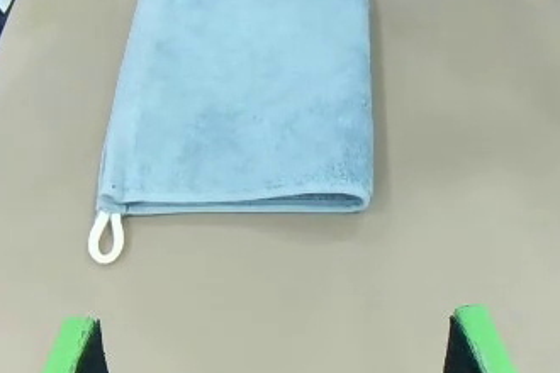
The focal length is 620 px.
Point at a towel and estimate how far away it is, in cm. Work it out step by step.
Position in the image: (241, 105)
Edges: (121, 69), (369, 60)
Apparent size = sqrt((369 - 121)^2 + (69 - 60)^2) = 248 px
Real size ≈ 17.6 cm
Distance = focal length * real size / apparent size = 620 * 17.6 / 248 = 44.0 cm
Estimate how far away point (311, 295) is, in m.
0.341
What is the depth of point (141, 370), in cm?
31.9
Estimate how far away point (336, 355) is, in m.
0.323
